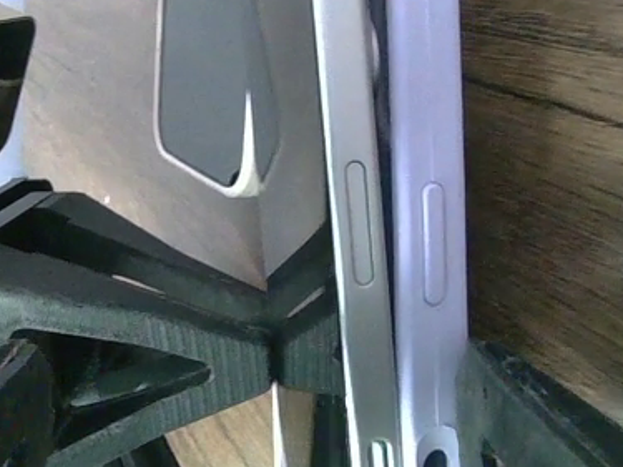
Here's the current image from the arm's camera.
Question: What move in the plane at right angles to the fingers makes the tool tip face the lilac case @ (427,181) head-on? [centimetres]
Answer: 2.5 to the right; 2.7 up

Question: Approach-axis distance from fingertips to the lilac case @ (427,181), please. [centimetres]
Answer: 1.2

